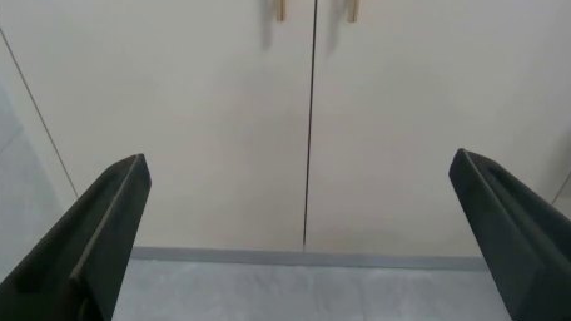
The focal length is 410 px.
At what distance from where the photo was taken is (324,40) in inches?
19.81

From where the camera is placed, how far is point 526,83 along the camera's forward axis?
525 millimetres

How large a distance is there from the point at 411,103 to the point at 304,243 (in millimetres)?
333

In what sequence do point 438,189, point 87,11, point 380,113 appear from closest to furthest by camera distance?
point 87,11 < point 380,113 < point 438,189

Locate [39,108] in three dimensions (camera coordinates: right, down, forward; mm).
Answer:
(-359, -76, 577)

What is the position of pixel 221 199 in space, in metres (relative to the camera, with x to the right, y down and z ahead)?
(-0.110, 0.068, 0.683)

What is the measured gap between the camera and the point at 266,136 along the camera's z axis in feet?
1.955

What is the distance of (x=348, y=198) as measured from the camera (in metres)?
0.672

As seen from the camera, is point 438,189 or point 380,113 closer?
point 380,113

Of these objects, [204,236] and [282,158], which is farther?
[204,236]

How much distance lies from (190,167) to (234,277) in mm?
320

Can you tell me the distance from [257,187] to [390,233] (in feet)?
0.840

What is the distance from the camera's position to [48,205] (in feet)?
2.156

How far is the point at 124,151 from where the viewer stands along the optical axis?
621 millimetres

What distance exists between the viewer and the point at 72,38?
20.05 inches

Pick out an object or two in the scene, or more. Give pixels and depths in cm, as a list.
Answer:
- cabinet doors (309,103): 56.0 cm

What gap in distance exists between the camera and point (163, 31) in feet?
1.643

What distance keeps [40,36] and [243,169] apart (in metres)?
0.328
